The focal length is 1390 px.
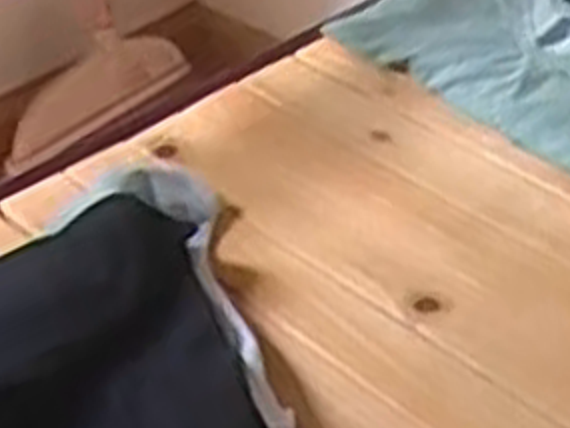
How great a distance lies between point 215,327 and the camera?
0.754 metres

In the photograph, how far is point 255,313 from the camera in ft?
2.666

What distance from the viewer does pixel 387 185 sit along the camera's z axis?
0.889 m

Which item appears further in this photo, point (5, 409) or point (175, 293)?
point (175, 293)

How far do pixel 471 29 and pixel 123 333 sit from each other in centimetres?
39.0

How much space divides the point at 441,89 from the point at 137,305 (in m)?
0.310

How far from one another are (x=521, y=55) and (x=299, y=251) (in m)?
0.228

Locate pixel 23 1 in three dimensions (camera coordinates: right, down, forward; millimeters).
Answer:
(-266, -217, 1456)

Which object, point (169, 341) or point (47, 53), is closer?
point (169, 341)

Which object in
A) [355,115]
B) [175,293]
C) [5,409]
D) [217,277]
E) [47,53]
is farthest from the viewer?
[47,53]

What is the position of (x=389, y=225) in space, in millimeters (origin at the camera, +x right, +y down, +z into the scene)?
(64, 7, 854)

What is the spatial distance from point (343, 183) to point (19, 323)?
0.827ft

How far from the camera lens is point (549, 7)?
1011 mm

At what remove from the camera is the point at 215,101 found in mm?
1008

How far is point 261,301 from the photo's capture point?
82.3cm

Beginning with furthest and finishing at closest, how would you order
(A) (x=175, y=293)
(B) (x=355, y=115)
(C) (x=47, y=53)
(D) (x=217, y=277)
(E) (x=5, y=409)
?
(C) (x=47, y=53)
(B) (x=355, y=115)
(D) (x=217, y=277)
(A) (x=175, y=293)
(E) (x=5, y=409)

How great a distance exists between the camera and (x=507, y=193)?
86.4cm

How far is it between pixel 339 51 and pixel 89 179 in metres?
0.222

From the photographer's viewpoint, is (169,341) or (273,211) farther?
(273,211)

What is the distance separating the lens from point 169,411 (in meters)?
0.677

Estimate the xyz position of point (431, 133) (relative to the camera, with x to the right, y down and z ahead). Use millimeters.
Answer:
(98, -55, 931)

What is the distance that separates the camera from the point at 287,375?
746 mm

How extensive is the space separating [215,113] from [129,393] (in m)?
0.352
